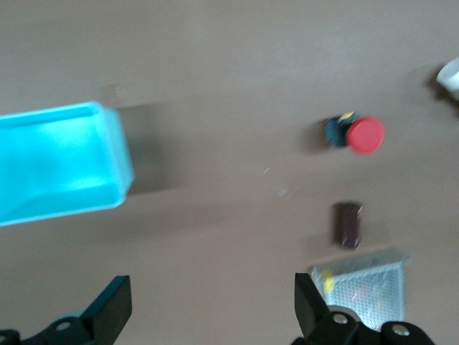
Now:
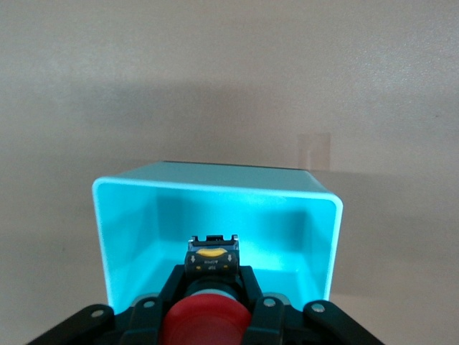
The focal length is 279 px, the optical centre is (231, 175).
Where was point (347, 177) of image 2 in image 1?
[139, 107]
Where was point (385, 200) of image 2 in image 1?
[166, 117]
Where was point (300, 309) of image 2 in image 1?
on the gripper
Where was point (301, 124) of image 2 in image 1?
[100, 80]
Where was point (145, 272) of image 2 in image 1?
[20, 201]
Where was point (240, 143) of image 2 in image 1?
[66, 100]
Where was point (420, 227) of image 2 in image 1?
[193, 129]
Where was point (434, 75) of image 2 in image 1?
[163, 36]
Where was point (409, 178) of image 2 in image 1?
[174, 100]
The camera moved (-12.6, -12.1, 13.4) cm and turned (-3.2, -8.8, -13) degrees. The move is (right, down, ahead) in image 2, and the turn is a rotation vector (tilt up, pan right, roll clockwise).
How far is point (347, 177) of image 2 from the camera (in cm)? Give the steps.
Match in image 1: (139, 107)
Lens distortion: small
Without the rotation = (139, 107) rotated by (3.2, 8.8, 13) degrees = (202, 79)
Shift in x = 202 - 347 = -145 px
Pixels from centre = 202 - 231 = -29 px
Depth = (focal length · move right - pixels from centre · move ahead) / shift = (279 · (-12.6) - (-29) · 13.4) / (-145) = (-3515.4 - (-388.6)) / (-145) = -3126.8 / (-145) = 21.6 cm
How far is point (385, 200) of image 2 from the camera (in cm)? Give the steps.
Match in image 1: (166, 117)
Lens distortion: small
Without the rotation = (166, 117) rotated by (3.2, 8.8, 13) degrees = (225, 94)
Shift in x = 225 - 385 = -160 px
Pixels from centre = 225 - 231 = -6 px
Depth = (focal length · move right - pixels from centre · move ahead) / shift = (279 · (-12.6) - (-6) · 13.4) / (-160) = (-3515.4 - (-80.4)) / (-160) = -3435 / (-160) = 21.5 cm
